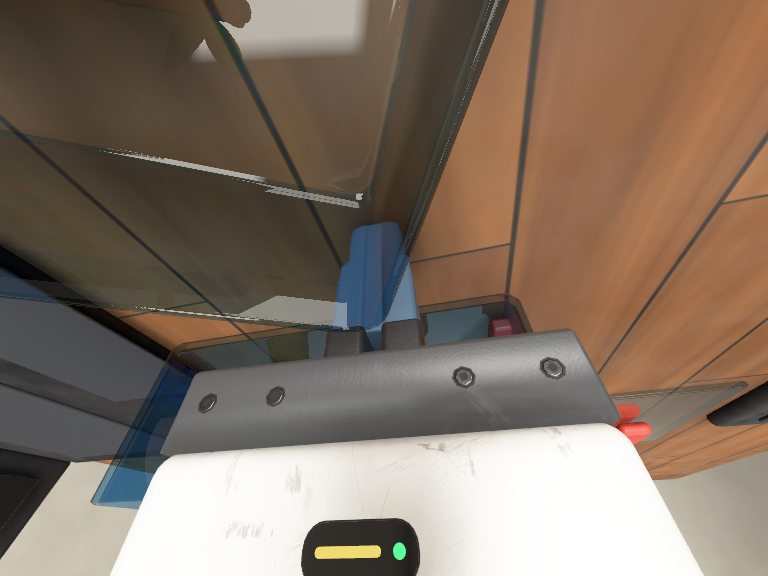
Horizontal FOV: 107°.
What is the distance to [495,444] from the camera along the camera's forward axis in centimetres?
5.1

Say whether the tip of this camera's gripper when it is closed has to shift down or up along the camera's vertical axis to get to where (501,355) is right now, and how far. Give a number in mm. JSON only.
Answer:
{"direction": "down", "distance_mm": 29}

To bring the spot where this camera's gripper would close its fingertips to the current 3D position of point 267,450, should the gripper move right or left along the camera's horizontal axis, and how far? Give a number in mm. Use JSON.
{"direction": "left", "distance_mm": 24}

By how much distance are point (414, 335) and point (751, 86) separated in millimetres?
126

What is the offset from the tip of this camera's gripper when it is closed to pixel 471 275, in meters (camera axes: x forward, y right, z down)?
(0.014, 0.044, 0.008)

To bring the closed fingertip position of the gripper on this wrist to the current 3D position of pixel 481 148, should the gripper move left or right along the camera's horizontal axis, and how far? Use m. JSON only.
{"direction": "right", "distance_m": 0.034}

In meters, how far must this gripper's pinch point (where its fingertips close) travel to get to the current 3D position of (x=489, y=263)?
0.05

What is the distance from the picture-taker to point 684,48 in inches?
3.10

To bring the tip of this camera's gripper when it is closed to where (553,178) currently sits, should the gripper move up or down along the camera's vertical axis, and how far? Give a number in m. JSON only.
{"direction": "up", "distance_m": 0.027}

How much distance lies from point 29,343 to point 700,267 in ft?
1.20

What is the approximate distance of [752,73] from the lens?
0.08m

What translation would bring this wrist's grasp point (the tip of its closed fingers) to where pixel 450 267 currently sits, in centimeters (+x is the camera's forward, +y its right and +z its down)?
(1.0, 3.3, 0.4)

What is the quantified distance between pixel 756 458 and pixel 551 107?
2.93 metres

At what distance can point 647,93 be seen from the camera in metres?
0.09

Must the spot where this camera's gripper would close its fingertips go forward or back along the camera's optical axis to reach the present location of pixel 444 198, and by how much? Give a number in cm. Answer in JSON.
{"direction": "back", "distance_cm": 1.9}

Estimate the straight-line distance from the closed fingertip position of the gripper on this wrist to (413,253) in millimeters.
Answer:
14

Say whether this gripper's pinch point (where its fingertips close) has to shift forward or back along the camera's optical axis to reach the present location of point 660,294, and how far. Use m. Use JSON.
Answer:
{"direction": "forward", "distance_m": 0.028}

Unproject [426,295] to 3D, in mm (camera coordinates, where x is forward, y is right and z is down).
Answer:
(156, 23, 4)

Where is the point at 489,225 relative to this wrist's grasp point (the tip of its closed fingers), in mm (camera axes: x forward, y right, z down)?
(-9, 45, -13)

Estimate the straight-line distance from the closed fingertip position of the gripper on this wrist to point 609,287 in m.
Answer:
0.12
